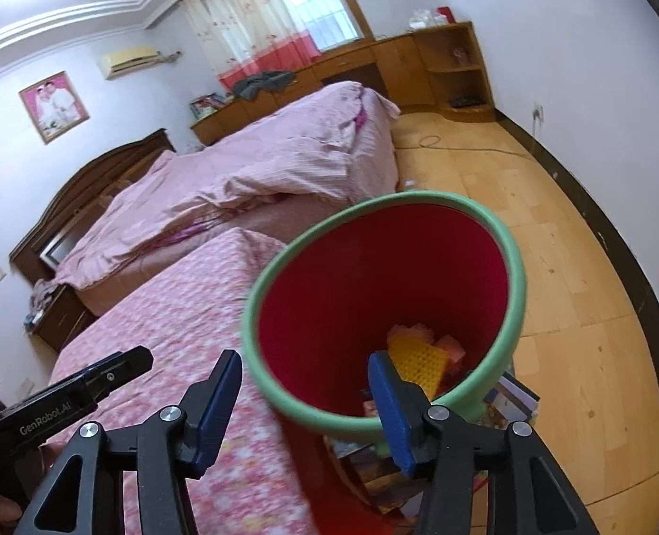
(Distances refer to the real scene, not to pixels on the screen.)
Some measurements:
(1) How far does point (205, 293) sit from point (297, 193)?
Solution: approximately 42.1 cm
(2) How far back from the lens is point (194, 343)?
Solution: approximately 29.6 cm
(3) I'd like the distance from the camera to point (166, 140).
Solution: approximately 261.8 cm
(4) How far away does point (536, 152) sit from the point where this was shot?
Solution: approximately 123.3 cm
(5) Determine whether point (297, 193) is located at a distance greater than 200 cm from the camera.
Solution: nope
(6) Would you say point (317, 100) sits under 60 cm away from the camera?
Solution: nope
